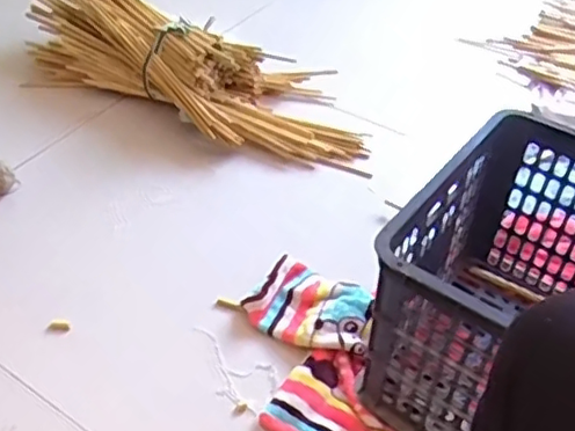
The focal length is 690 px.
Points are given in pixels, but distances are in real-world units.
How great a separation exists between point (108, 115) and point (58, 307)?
1.568 feet

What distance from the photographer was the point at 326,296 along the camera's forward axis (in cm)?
97.1

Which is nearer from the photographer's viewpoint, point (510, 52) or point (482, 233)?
point (482, 233)

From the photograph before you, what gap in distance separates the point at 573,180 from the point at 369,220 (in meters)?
0.353

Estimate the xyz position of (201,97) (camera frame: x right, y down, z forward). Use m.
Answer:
(-0.155, -0.211, 1.227)

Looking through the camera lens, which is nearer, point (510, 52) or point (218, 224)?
point (218, 224)

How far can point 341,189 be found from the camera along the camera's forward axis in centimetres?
117.3

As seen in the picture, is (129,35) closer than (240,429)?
No

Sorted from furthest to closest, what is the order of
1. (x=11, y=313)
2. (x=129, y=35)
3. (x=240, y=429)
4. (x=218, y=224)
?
(x=129, y=35)
(x=218, y=224)
(x=11, y=313)
(x=240, y=429)

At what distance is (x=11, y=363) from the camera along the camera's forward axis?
3.005ft

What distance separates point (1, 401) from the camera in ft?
2.859

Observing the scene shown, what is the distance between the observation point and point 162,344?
95.6 cm

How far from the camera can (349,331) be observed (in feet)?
3.032

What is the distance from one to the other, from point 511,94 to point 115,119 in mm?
790

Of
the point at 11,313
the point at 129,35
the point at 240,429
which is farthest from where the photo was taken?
the point at 129,35

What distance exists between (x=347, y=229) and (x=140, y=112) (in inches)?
18.72

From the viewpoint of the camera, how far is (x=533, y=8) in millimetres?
1497

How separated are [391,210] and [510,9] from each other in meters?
0.677

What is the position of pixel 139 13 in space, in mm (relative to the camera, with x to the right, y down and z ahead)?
(-282, -385, 1298)

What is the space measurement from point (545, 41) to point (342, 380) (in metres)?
0.897

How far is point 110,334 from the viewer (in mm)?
965

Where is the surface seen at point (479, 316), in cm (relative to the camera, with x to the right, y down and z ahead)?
(18.2, 9.7, 66.3)

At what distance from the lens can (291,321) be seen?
0.952 m
